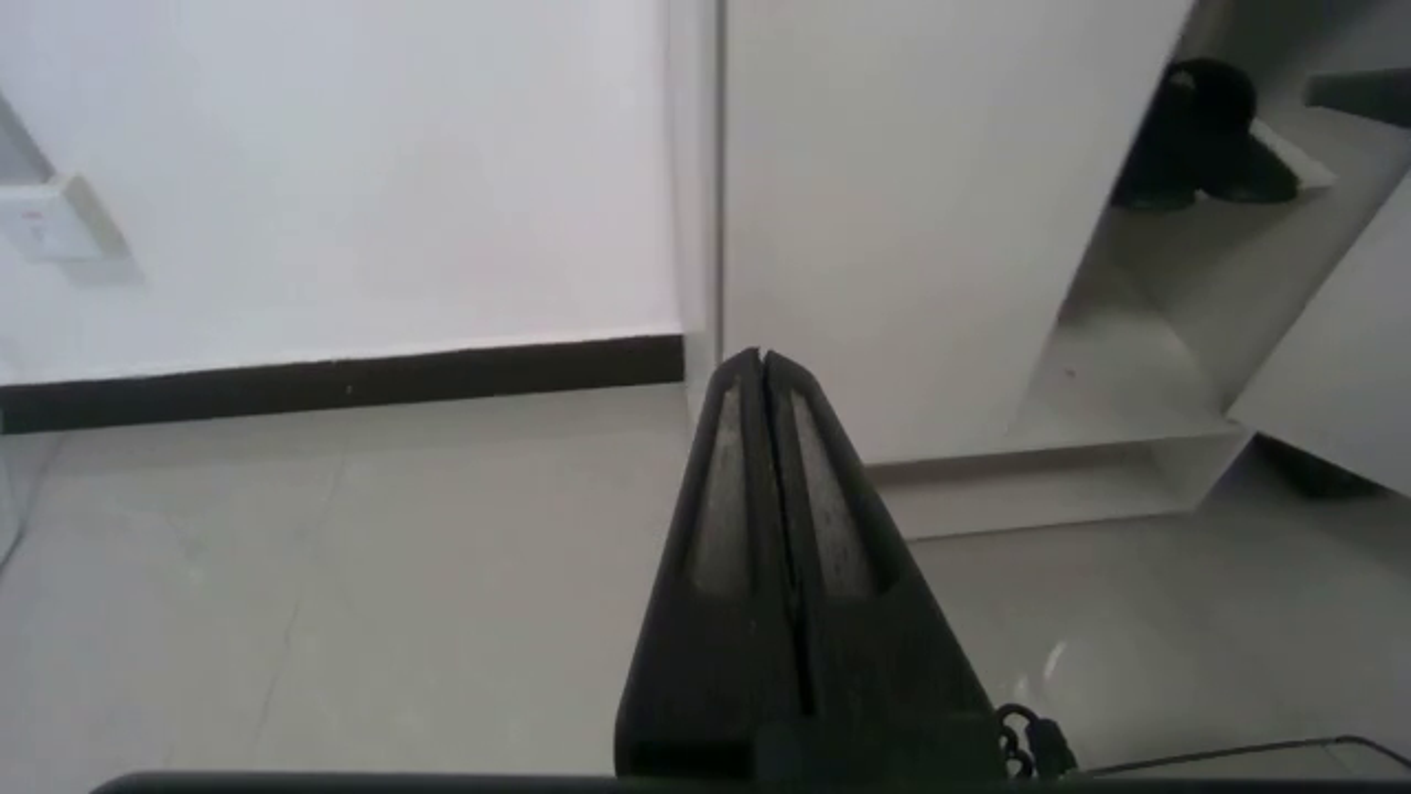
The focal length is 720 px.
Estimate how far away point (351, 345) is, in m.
0.828
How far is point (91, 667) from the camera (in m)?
0.676
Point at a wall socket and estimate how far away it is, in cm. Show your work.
Position in the image: (56, 223)
Edges: (58, 177), (64, 260)
Size in pixels = √((64 - 58)² + (260 - 177)²) = 83 px
Physical size ≈ 8.2 cm
Depth = focal length × physical size / size in pixels = 720 × 8.2 / 83 = 71.1 cm
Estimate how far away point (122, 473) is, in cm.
81.8
